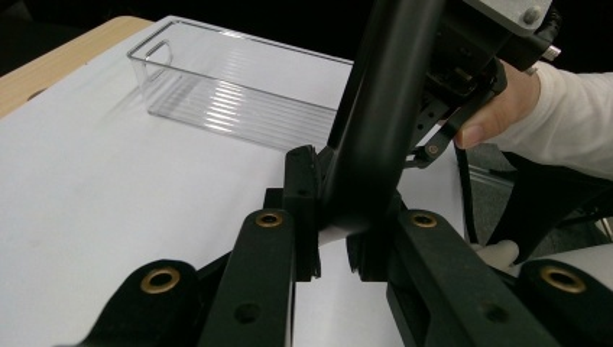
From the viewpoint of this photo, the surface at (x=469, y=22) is 15.4 centimeters away.
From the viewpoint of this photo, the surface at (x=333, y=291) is 25.9 centimeters away.
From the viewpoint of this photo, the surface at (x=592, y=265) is 30.1 centimeters away.
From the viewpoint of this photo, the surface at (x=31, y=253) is 24.7 centimeters away.
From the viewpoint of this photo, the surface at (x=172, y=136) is 35.1 centimeters away.
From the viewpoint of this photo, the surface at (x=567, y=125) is 23.9 centimeters away.
